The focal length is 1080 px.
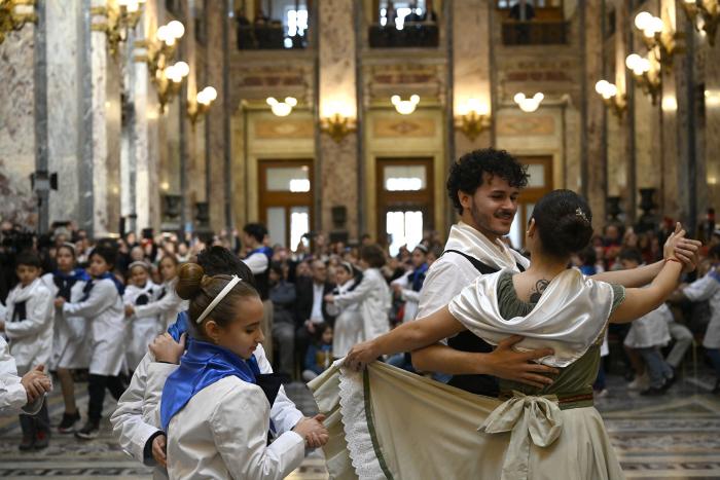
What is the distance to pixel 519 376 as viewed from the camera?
126 inches

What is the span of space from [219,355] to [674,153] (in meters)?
17.0

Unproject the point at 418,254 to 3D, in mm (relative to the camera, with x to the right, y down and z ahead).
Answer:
(708, 175, 13172)

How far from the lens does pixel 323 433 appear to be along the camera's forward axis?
10.6 ft

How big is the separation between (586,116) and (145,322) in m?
17.8

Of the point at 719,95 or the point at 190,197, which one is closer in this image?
the point at 719,95

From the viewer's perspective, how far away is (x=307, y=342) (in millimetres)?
13805

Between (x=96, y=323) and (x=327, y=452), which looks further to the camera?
(x=96, y=323)

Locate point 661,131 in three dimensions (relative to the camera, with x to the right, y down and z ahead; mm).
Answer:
(5652, -2041, 20234)

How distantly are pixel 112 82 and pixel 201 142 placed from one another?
861 centimetres

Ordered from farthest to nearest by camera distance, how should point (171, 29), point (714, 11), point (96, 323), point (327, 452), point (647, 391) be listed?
point (171, 29)
point (714, 11)
point (647, 391)
point (96, 323)
point (327, 452)

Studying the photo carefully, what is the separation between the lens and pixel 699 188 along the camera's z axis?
1777cm

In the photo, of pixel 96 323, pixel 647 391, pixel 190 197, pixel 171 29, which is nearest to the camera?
pixel 96 323

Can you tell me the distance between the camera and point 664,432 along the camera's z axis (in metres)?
9.20

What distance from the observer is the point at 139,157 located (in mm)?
20375

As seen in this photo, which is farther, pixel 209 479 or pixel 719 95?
pixel 719 95

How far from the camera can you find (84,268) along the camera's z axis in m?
10.8

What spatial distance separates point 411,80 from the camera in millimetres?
26672

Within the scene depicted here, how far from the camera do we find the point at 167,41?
19.8 m

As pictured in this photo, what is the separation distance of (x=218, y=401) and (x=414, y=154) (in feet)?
83.9

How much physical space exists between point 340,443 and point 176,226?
19.9m

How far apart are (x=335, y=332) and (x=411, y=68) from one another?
15600 mm

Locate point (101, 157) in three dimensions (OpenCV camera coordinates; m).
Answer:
(-4.03, -1.28, 16.83)
